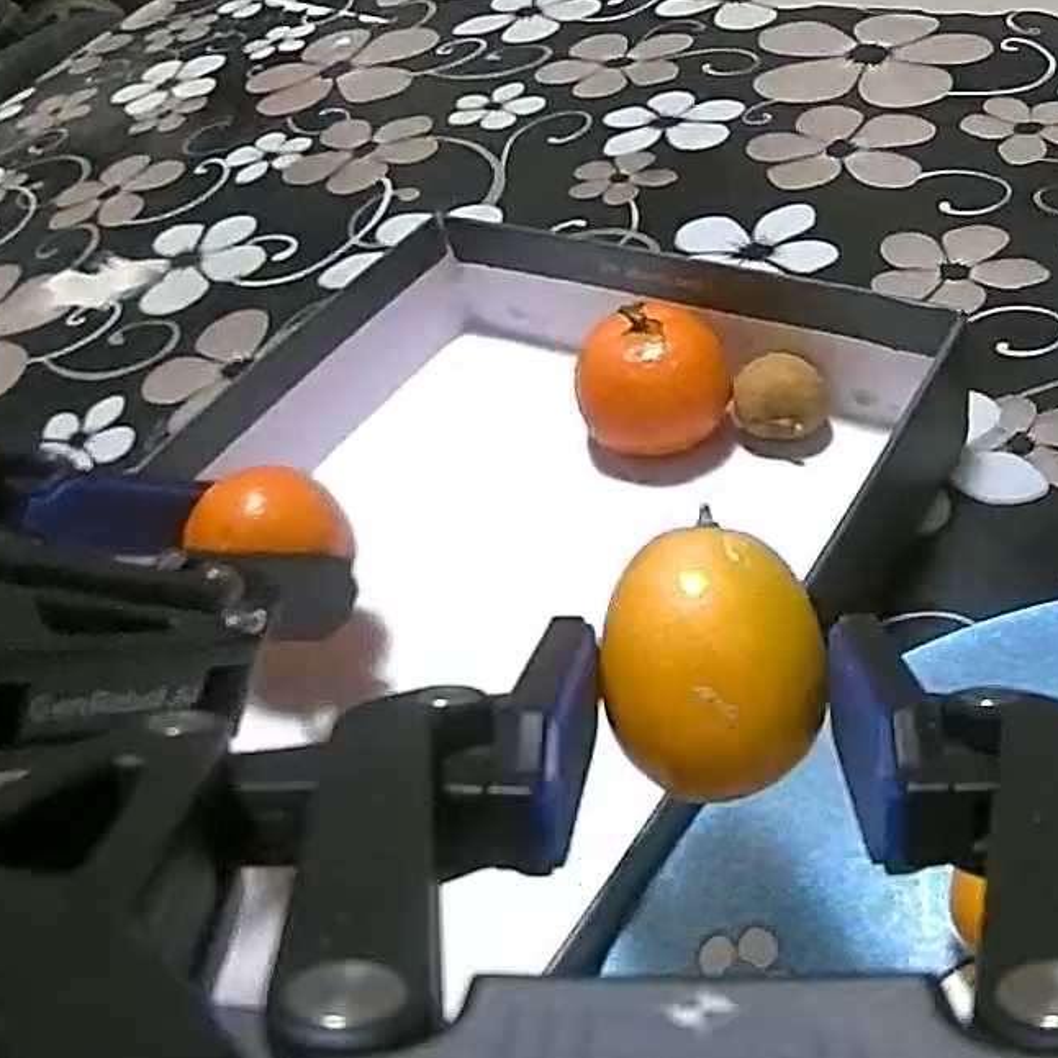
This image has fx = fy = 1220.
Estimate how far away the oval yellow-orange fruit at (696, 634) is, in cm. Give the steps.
True size ≈ 3.3 cm
Edge pixels: (650, 542), (770, 784)
Size in the image = √((770 − 650)² + (784 − 542)²) = 270 px
Distance from the camera = focal length × true size / size in the image = 1220 × 3.3 / 270 = 14.9 cm
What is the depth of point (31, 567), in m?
0.17
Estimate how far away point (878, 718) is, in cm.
10.8
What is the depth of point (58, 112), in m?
0.63
